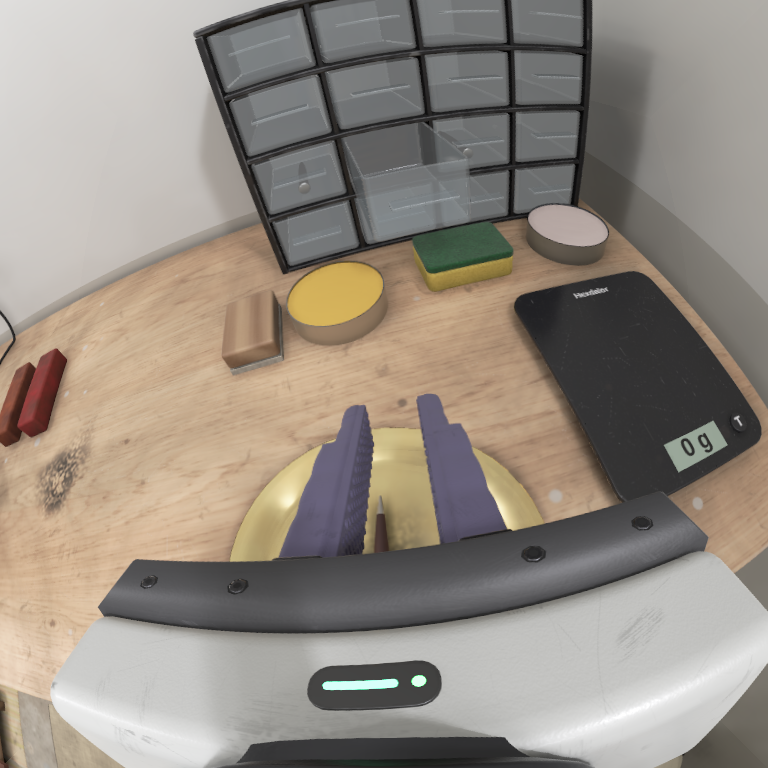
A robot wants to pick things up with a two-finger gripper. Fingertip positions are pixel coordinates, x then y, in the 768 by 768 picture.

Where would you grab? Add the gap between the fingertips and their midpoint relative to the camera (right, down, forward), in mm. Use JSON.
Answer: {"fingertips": [[219, 352], [295, 326]], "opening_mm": 84, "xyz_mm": [-128, -45, 382]}

